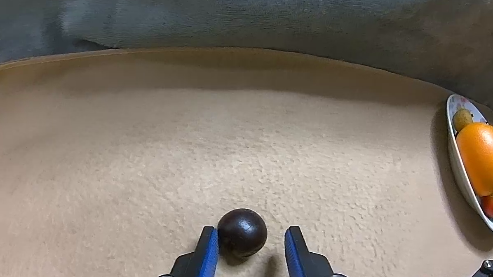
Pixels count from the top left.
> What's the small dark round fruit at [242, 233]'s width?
It's about 22 millimetres across.
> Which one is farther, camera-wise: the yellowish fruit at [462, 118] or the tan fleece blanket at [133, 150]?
That's the yellowish fruit.
